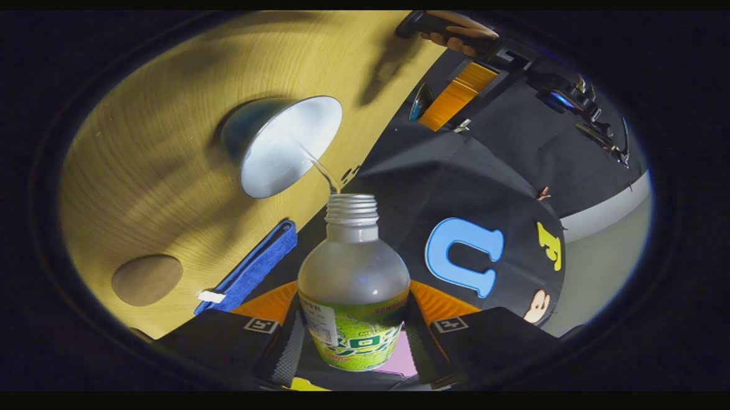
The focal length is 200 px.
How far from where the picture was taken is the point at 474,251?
0.52 m

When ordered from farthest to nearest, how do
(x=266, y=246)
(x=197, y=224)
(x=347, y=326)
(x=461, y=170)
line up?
(x=461, y=170), (x=266, y=246), (x=197, y=224), (x=347, y=326)

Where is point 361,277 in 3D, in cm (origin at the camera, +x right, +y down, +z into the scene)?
(-0.1, 3.7, 8.3)

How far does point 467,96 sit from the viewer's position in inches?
4.93

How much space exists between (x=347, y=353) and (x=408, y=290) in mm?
59

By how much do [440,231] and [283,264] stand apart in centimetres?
44.7

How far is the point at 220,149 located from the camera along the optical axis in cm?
12.0

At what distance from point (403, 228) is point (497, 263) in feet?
1.13

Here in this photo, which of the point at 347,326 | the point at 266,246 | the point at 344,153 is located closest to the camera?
the point at 347,326

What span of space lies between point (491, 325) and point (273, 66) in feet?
0.73

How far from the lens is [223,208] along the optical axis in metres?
0.17

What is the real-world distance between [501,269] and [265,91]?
72.3cm

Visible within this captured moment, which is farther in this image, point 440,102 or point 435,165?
point 435,165

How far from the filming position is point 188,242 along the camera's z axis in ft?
0.42

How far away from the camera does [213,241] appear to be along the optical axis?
0.17 meters

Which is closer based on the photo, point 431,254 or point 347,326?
point 347,326

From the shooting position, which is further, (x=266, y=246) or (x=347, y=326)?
(x=266, y=246)

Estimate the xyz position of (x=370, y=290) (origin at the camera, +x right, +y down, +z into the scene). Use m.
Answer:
(0.003, 0.044, 0.081)

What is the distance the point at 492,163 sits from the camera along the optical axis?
56.3 centimetres

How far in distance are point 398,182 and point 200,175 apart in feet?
1.84

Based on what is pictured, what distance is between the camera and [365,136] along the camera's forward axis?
0.51 meters

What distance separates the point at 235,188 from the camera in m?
0.17

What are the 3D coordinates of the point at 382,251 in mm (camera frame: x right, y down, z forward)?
(9, 26, 97)
